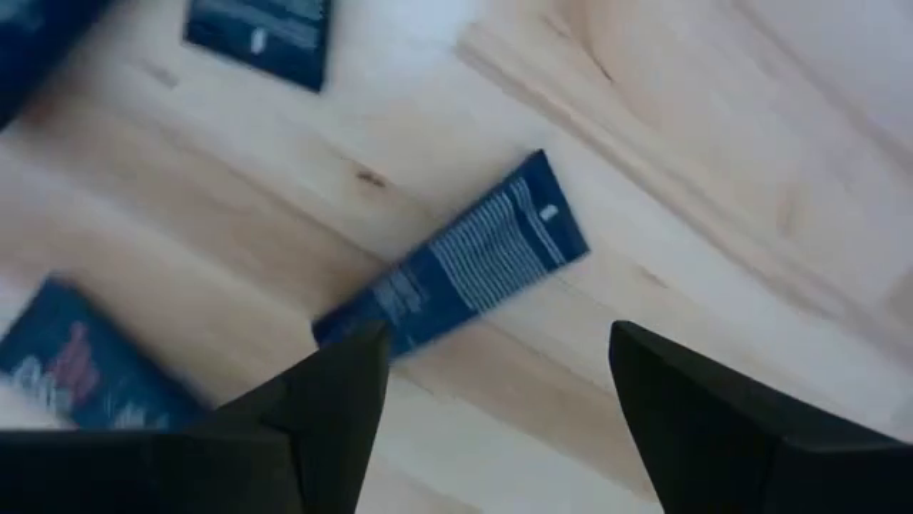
> find the forward offset of the small dark navy tube at column 43, row 23 from the fingertips along the tool axis
2.0in
> The small dark navy tube at column 43, row 23 right of the gripper? Write 1 for yes and 0 for no.
0
